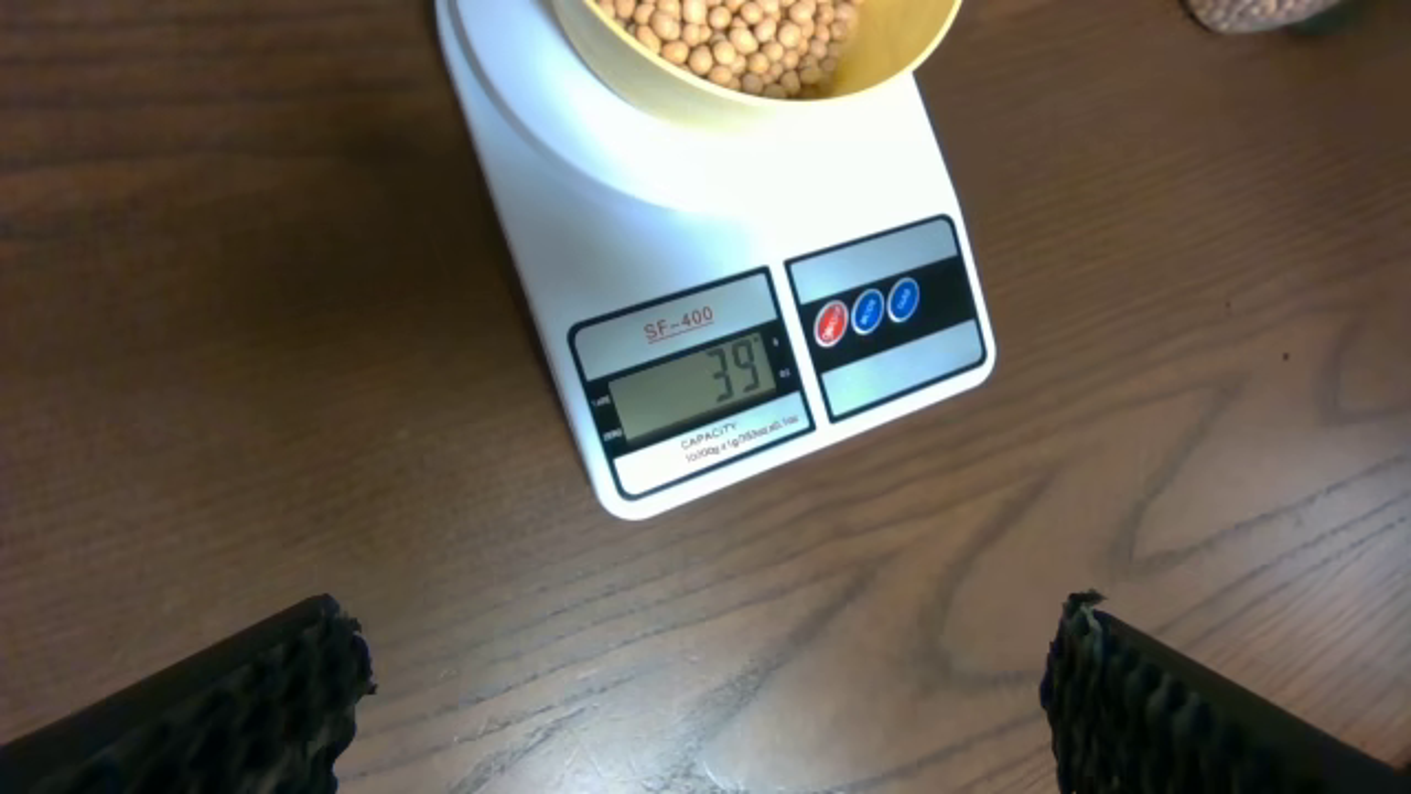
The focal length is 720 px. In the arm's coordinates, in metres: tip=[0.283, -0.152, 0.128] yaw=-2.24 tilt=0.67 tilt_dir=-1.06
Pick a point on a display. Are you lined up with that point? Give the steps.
Display: pixel (713, 378)
Spot straight below the gripper: (580, 566)
Offset right in the picture ~ 0.036 m
Offset up in the picture ~ 0.058 m
Picture right, in the arm's axes = (cos(yaw), sin(yaw)) = (cos(-2.24), sin(-2.24)) = (-0.620, -0.784)
Picture up, in the arm's axes = (-sin(yaw), cos(yaw)) = (0.784, -0.620)
Move = offset right * picture right + offset up * picture up = 0.036 * (-0.620, -0.784) + 0.058 * (0.784, -0.620) = (0.023, -0.064) m
New position = tip + move = (0.283, -0.152) + (0.023, -0.064) = (0.306, -0.216) m
Distance to move = sqrt(0.023**2 + (-0.064)**2) = 0.068 m
Lined up (within 0.02 m)? 0.068 >= 0.02, so no
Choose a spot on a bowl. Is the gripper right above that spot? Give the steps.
Bowl: pixel (614, 54)
Spot straight below the gripper: (580, 566)
Offset right in the picture ~ -0.006 m, ignoring height (the point only appears right of the landing spot because of the viewpoint)
Offset up in the picture ~ 0.124 m
Picture right, in the arm's axes = (cos(yaw), sin(yaw)) = (cos(-2.24), sin(-2.24)) = (-0.620, -0.784)
Picture up, in the arm's axes = (-sin(yaw), cos(yaw)) = (0.784, -0.620)
Move = offset right * picture right + offset up * picture up = -0.006 * (-0.620, -0.784) + 0.124 * (0.784, -0.620) = (0.101, -0.072) m
New position = tip + move = (0.283, -0.152) + (0.101, -0.072) = (0.384, -0.224) m
Distance to move = sqrt(0.101**2 + (-0.072)**2) = 0.124 m
Lined up (within 0.02 m)? 0.124 >= 0.02, so no
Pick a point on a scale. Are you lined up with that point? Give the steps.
Scale: pixel (746, 263)
Spot straight below the gripper: (580, 566)
Offset right in the picture ~ 0.045 m
Offset up in the picture ~ 0.094 m
Picture right, in the arm's axes = (cos(yaw), sin(yaw)) = (cos(-2.24), sin(-2.24)) = (-0.620, -0.784)
Picture up, in the arm's axes = (-sin(yaw), cos(yaw)) = (0.784, -0.620)
Move = offset right * picture right + offset up * picture up = 0.045 * (-0.620, -0.784) + 0.094 * (0.784, -0.620) = (0.046, -0.094) m
New position = tip + move = (0.283, -0.152) + (0.046, -0.094) = (0.329, -0.246) m
Distance to move = sqrt(0.046**2 + (-0.094)**2) = 0.105 m
Lined up (within 0.02 m)? 0.105 >= 0.02, so no
